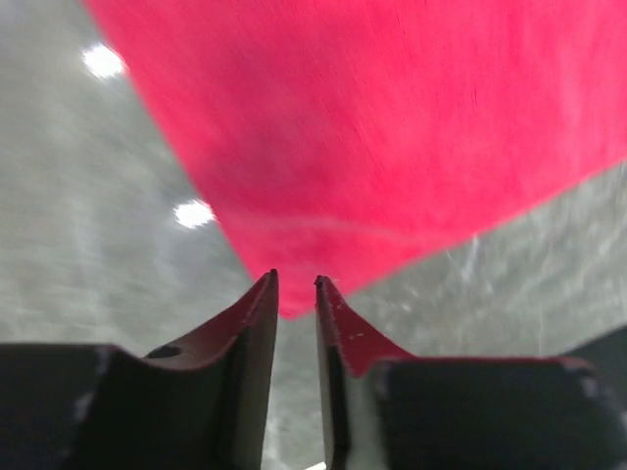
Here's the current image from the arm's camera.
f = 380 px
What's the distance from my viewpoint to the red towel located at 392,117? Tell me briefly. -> Estimated at 20.9 centimeters.
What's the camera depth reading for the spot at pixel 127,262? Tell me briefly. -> About 21.3 centimeters from the camera.
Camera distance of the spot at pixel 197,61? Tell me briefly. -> 17.9 centimeters, roughly.
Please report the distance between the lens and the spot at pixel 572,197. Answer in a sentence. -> It's roughly 26.1 centimeters from the lens.
